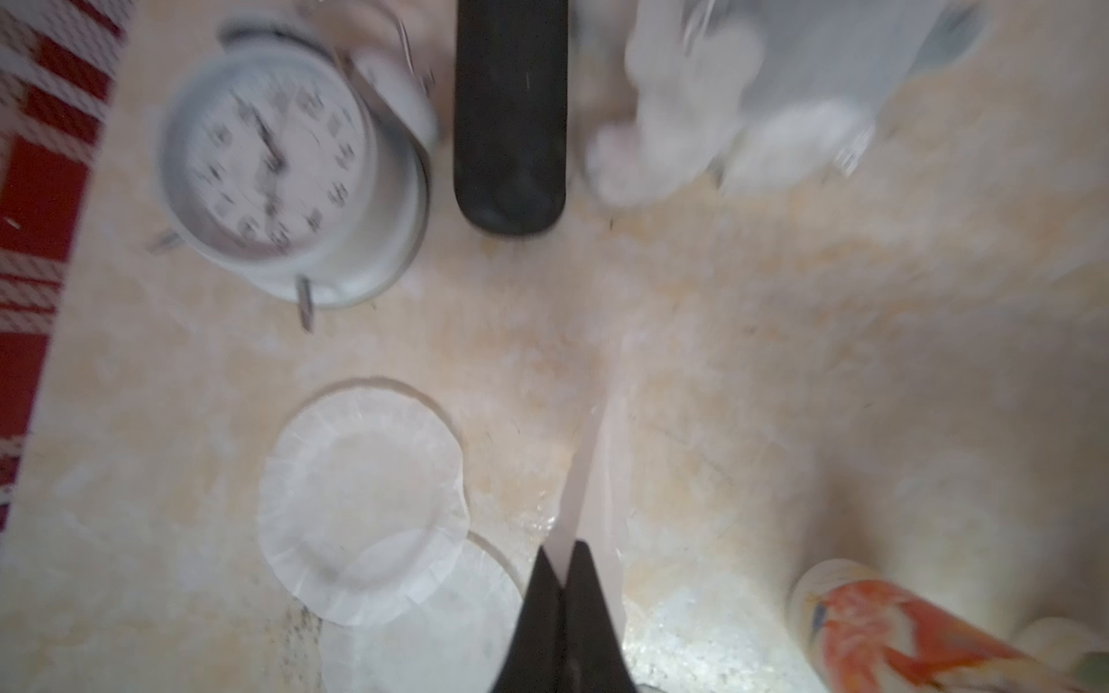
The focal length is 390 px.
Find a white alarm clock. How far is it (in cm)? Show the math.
Position in the image: (290, 169)
Endpoints: (226, 268), (381, 51)
Apparent size = sqrt((381 - 226)^2 + (268 - 51)^2) = 267 px
Actual size: about 11.9 cm
Depth = focal length * actual size / apparent size = 390 * 11.9 / 267 = 17.4 cm
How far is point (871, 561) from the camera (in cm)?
22.5
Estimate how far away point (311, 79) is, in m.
0.187
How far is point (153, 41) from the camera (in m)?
0.239
